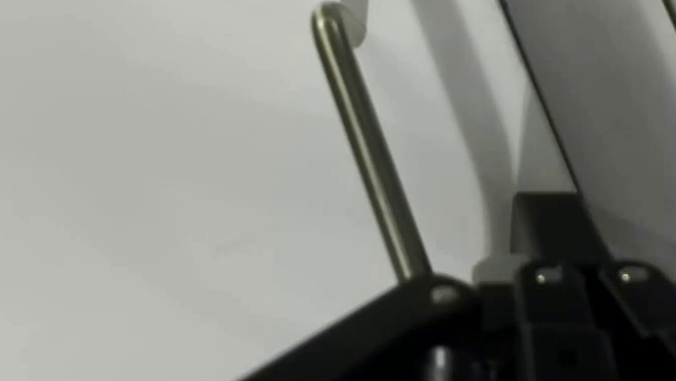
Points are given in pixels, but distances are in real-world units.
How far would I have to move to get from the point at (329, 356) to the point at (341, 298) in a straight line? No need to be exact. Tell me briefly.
Looks like 9 centimeters.

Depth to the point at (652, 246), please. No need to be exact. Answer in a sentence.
The depth is 21 centimeters.

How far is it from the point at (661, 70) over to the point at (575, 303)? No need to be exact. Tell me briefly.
Roughly 12 centimeters in a straight line.

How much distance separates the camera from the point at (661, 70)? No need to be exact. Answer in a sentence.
The point at (661, 70) sits about 21 centimeters away.

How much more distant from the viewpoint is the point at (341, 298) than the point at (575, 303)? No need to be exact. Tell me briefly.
Around 7 centimeters deeper.

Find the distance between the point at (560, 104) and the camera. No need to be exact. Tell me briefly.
Depth: 22 centimeters.

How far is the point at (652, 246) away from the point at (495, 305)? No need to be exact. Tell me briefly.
Looks like 10 centimeters.

